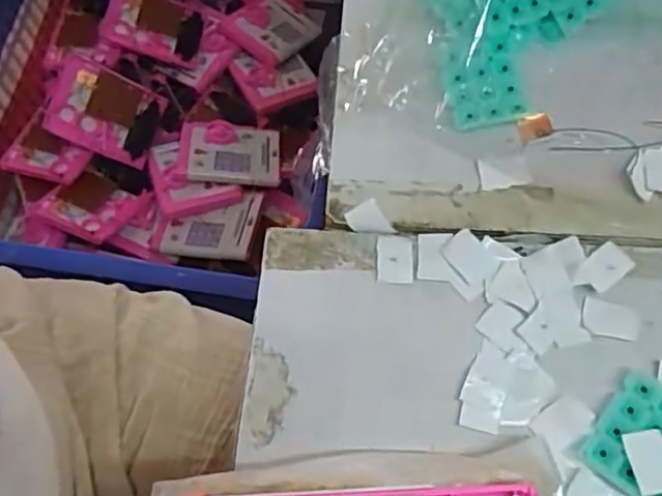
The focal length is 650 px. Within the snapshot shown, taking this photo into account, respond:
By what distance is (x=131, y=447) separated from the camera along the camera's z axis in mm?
400

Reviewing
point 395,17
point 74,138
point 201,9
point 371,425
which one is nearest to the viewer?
point 371,425

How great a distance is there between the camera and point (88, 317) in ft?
1.491

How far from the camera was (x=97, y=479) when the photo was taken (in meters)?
0.393

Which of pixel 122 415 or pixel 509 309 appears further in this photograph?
pixel 122 415

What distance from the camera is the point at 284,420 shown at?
0.339m

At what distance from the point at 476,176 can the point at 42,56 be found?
3.349ft

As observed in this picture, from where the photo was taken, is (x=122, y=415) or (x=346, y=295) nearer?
(x=346, y=295)

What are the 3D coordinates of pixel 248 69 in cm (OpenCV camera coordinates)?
(-14.4, -31.7, 119.1)

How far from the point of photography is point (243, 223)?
104.7 cm

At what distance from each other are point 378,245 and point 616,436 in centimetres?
16.3

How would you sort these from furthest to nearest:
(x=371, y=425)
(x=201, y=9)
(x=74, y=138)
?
(x=201, y=9), (x=74, y=138), (x=371, y=425)

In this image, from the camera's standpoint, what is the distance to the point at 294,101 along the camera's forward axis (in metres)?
1.158

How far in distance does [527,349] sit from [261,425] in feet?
0.483

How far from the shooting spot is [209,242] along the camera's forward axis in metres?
1.039

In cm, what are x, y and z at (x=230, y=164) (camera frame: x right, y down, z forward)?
(-15.5, -13.1, 104.7)

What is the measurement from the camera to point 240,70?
119.2 centimetres

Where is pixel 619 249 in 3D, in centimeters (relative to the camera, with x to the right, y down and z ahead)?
(16.4, 0.1, 36.0)

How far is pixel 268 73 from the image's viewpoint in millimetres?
1177

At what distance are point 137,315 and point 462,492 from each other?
25.9cm

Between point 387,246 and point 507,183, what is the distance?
0.263ft

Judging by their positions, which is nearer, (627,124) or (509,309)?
(509,309)

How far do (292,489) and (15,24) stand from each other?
1.051 m
